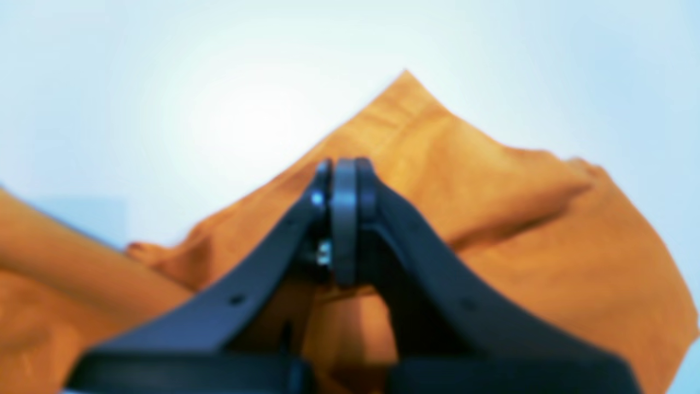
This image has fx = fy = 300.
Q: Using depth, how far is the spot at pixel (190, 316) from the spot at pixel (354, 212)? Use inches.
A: 2.0 inches
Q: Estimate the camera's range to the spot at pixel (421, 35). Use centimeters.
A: 13.4 centimeters
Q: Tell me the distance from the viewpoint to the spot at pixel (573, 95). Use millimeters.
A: 140 millimeters
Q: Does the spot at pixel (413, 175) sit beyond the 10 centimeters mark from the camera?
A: yep
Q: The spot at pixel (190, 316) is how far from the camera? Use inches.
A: 2.1 inches
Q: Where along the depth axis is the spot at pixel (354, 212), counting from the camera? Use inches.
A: 3.5 inches
